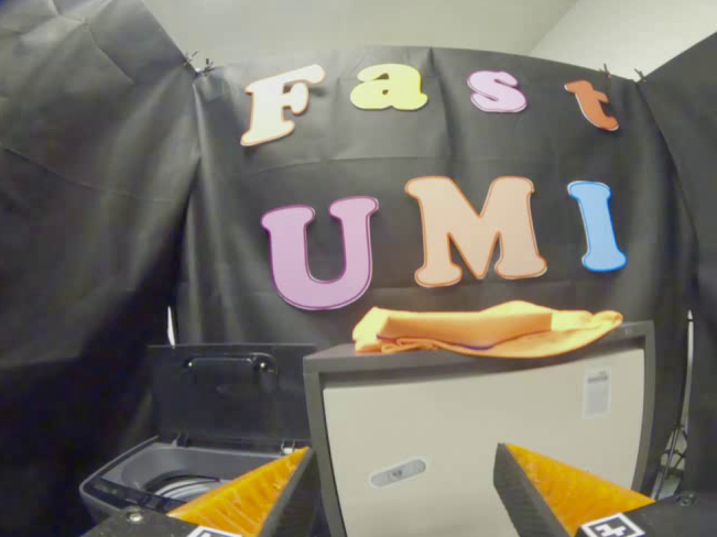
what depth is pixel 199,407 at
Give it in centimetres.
58.7 cm
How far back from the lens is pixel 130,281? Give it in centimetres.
64.6 cm
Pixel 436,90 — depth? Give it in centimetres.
94.4 cm
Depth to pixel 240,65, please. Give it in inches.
40.7 in
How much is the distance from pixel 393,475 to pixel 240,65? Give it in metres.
1.373 m
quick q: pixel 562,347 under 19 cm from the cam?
nope
